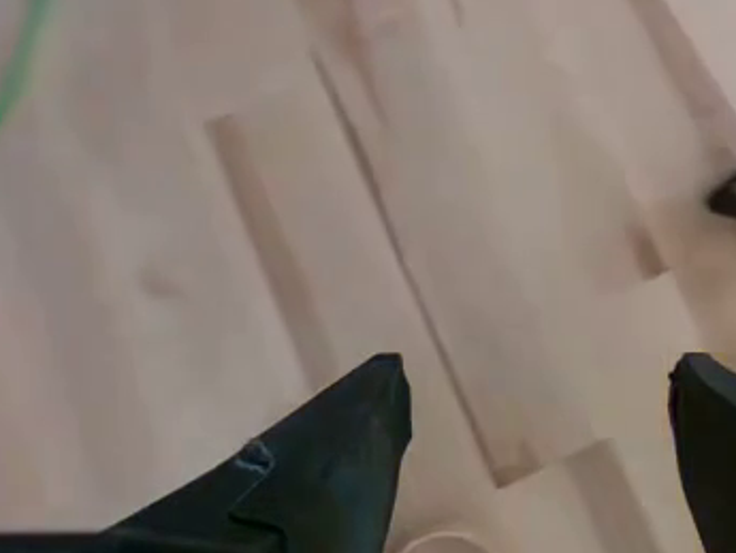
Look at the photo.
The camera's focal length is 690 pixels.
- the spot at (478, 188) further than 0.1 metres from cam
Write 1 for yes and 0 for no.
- 1
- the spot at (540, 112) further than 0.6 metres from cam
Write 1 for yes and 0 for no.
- 0
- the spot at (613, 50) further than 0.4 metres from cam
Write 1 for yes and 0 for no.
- 0
